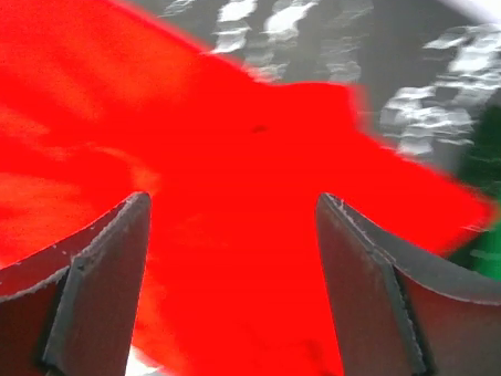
The TCP must translate sideways to align with the red cloth at column 39, row 103, by 128 millimeters left.
The red cloth at column 39, row 103 lies at roughly 285 millimeters from the camera.
